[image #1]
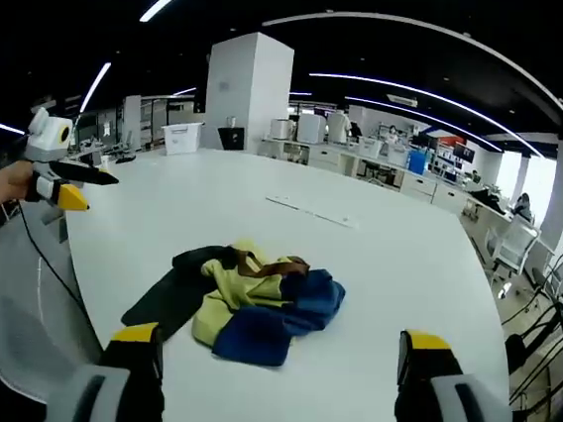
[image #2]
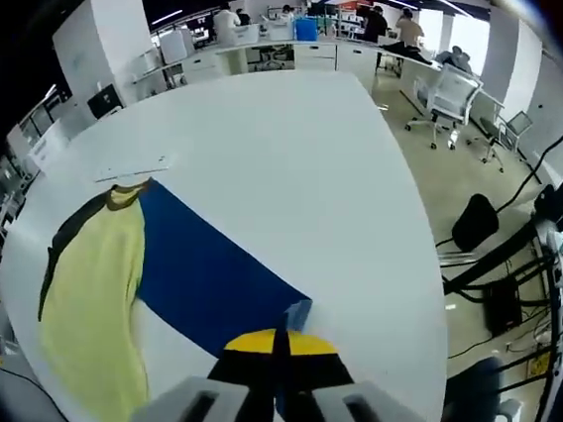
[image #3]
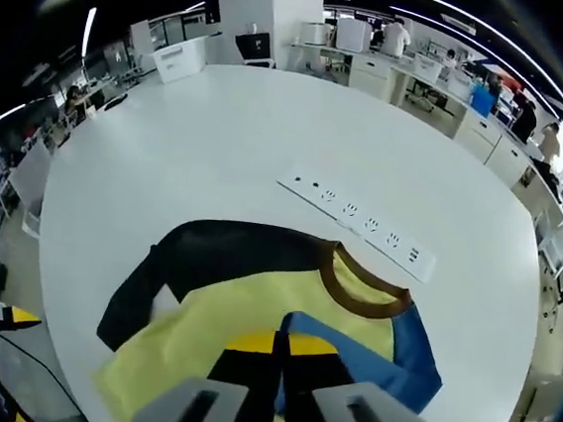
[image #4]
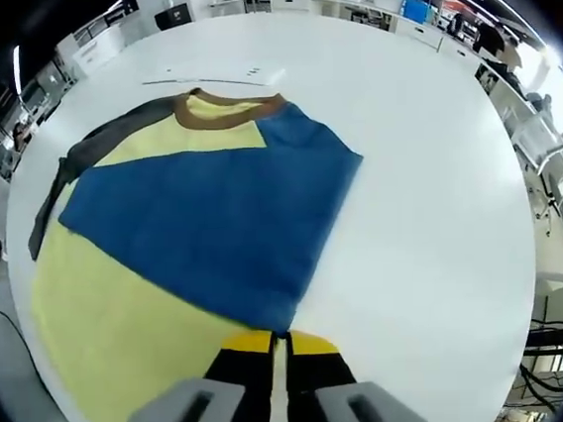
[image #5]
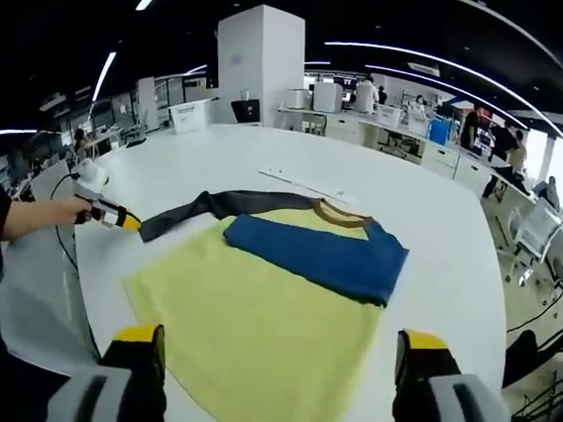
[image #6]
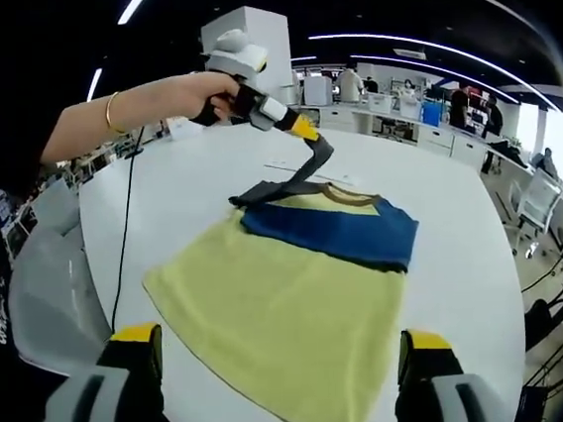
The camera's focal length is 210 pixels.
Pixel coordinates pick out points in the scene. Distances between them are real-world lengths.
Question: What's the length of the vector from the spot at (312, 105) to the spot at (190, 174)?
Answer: 213.8 centimetres

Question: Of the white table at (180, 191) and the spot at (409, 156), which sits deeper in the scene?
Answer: the spot at (409, 156)

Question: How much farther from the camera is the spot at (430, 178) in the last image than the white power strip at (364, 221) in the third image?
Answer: 22.0 centimetres

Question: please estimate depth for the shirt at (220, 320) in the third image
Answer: 21.8 centimetres

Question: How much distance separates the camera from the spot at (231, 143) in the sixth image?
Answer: 97.0 centimetres

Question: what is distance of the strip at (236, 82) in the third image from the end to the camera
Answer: 24.4 centimetres

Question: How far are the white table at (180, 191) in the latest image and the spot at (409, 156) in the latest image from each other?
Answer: 82.9 centimetres

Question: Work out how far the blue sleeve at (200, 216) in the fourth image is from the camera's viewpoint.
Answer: 14.5 centimetres

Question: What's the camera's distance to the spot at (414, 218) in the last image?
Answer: 37.0 centimetres

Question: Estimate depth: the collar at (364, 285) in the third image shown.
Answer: 24.3 centimetres

